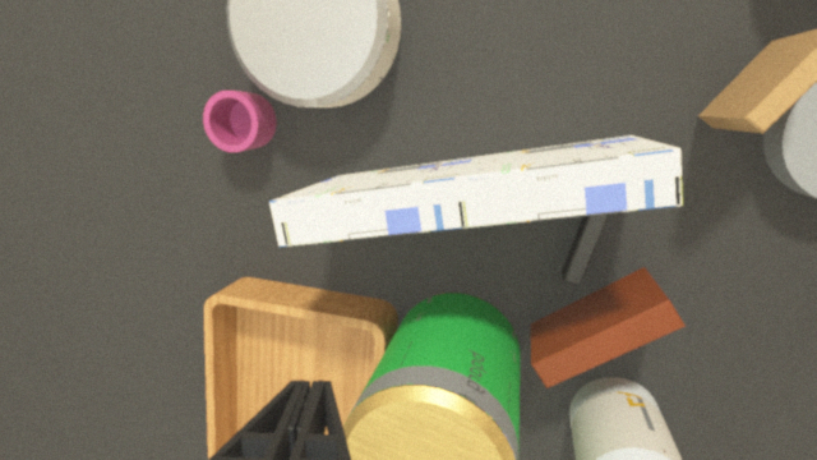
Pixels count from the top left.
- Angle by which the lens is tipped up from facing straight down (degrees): 19
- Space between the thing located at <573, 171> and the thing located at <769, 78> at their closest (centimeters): 3.1
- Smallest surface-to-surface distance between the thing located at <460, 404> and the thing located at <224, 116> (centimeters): 13.1
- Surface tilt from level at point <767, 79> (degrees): 90
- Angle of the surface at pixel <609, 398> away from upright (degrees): 0
